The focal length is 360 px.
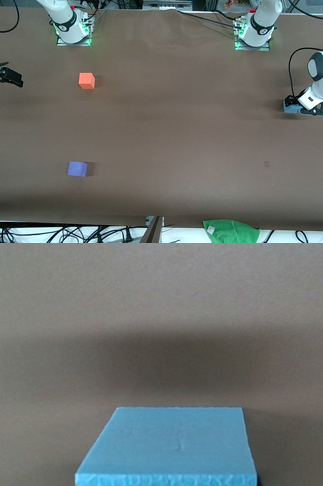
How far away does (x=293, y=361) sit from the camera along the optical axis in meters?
0.157

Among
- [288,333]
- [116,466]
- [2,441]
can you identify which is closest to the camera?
[116,466]

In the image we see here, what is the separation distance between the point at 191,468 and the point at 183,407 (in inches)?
1.92

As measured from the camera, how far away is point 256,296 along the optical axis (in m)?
0.151

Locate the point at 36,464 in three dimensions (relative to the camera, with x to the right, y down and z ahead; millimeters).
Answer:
(-61, 49, 186)

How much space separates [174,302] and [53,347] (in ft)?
0.192

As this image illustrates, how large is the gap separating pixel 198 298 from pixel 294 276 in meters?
0.042

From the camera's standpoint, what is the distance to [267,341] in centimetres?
15.6

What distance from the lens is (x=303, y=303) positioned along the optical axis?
15.0 cm

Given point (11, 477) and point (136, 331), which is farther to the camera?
point (11, 477)

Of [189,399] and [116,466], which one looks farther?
[189,399]

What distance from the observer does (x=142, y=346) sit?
163 millimetres

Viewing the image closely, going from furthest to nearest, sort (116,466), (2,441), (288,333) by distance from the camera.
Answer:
(2,441) > (288,333) > (116,466)

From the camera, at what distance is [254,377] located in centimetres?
16.1

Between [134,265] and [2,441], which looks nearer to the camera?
[134,265]

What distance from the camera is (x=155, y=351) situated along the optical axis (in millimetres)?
163

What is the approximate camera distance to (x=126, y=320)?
0.529 ft

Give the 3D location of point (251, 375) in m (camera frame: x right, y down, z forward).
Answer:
(0.041, 0.005, 0.160)

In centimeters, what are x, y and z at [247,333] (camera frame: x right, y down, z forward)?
(3.8, -1.4, 15.6)

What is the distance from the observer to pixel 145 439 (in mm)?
143

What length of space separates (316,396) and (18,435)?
0.143m

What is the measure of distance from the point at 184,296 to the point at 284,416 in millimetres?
71
